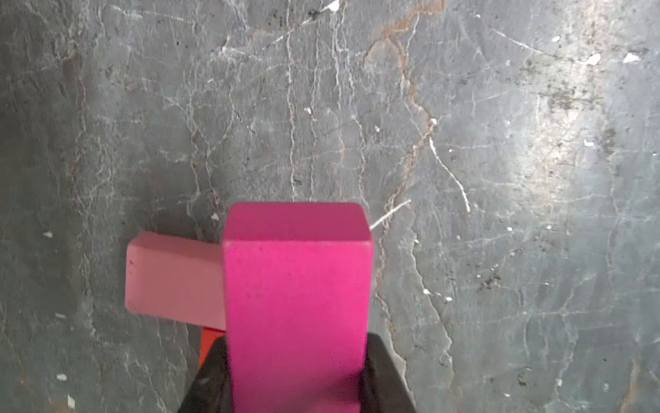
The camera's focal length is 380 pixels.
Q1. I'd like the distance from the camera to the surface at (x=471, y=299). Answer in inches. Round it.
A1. That's 7 inches.

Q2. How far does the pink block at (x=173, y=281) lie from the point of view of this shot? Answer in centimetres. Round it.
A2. The camera is 15 centimetres from the pink block at (x=173, y=281).

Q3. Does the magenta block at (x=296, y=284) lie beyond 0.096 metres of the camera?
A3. No.

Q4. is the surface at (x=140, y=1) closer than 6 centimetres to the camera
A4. No.

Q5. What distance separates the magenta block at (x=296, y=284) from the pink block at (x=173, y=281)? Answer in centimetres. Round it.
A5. It comes to 10 centimetres.

